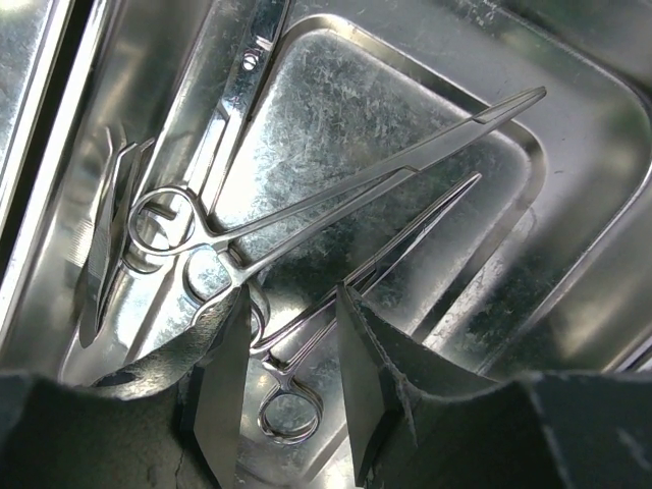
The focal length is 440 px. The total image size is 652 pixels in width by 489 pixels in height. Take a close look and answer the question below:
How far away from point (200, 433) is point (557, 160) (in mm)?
129

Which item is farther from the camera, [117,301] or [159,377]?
[117,301]

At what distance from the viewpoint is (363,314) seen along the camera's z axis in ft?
0.379

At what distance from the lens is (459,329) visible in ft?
0.520

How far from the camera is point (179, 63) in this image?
13.9 cm

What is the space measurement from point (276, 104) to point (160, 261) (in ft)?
0.237

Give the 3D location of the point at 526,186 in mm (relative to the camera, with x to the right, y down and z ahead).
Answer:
(63, -18, 144)

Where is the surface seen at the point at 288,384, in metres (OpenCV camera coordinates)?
(-0.015, 0.055, 0.173)

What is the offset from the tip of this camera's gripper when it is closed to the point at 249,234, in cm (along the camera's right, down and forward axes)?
(-1.6, -2.1, 0.7)

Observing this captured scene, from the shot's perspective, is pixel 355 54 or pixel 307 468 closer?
pixel 355 54

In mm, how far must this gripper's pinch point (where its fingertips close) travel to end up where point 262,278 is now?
18

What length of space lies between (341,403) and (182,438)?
0.396ft

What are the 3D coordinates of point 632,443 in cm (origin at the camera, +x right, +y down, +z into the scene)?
(2.2, 1.4, 3.2)

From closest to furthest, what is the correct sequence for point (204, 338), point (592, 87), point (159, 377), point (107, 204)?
point (159, 377) < point (204, 338) < point (592, 87) < point (107, 204)

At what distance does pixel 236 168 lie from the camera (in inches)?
5.89

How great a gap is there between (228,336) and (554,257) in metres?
0.109

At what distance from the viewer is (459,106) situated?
138 millimetres

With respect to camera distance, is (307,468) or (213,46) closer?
(213,46)

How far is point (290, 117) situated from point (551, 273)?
0.327 ft

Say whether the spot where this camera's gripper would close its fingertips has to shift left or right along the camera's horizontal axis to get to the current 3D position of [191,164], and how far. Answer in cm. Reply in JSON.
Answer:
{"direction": "left", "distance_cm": 3.6}

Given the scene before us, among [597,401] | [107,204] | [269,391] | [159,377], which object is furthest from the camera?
[269,391]

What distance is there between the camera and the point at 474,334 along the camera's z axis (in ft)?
0.519

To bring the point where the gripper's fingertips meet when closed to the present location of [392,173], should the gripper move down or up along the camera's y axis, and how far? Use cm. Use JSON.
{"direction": "up", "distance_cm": 4.0}

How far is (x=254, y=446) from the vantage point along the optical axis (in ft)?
0.604

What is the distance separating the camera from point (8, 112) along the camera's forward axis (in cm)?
15.3

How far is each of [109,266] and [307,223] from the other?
7.8 centimetres

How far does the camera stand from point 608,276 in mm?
142
